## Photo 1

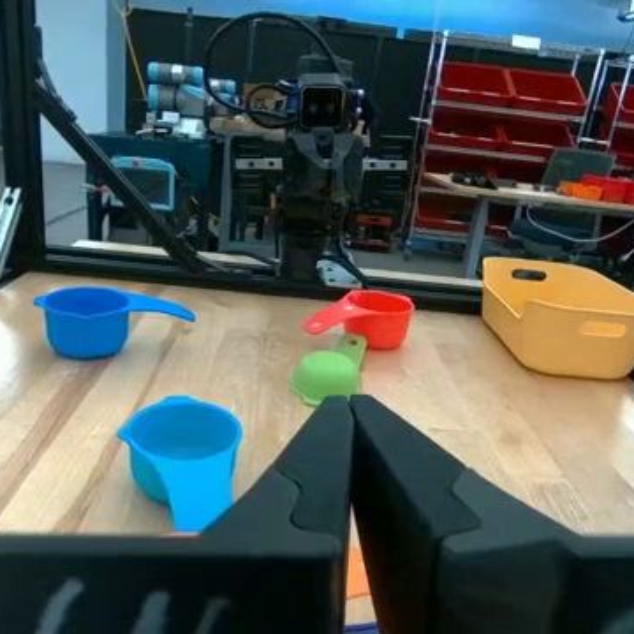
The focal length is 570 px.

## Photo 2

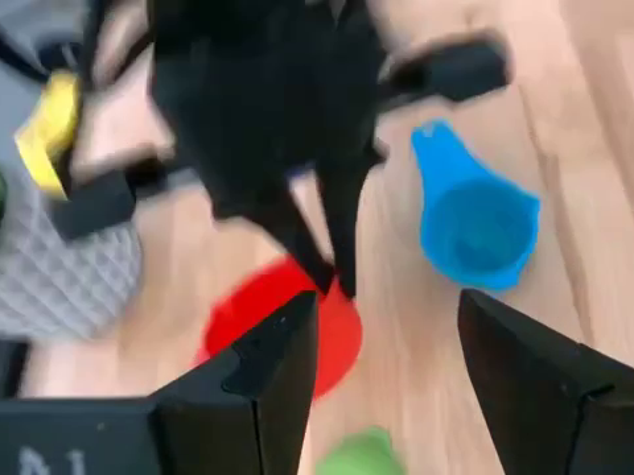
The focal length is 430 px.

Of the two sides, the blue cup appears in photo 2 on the right.
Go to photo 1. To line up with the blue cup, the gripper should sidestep left.
